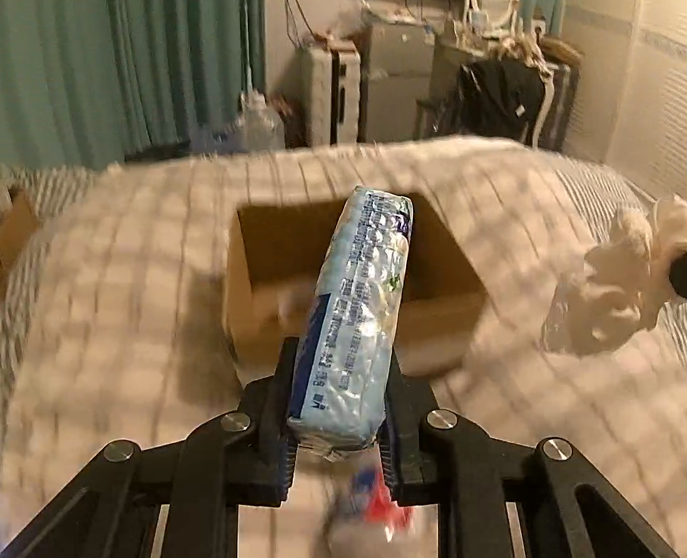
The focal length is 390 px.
**Question:** Quick one: depth of the bed at (99,273) (meters)? Answer in JSON.
**Answer:** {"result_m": 0.373}

**Question:** Need depth of the spot at (322,19) from the camera. [meters] Answer in JSON.
**Answer:** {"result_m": 1.953}

**Question:** The spot at (398,166) — depth (meters)? Answer in JSON.
**Answer:** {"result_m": 0.637}

**Question:** Which is further into the scene, the spot at (76,468) or the spot at (385,68)? Answer in JSON.
**Answer:** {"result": "spot at (385,68)"}

**Question:** What's the z-distance of the spot at (73,374) from the camera (meters)? Answer in JSON.
**Answer:** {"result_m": 0.283}

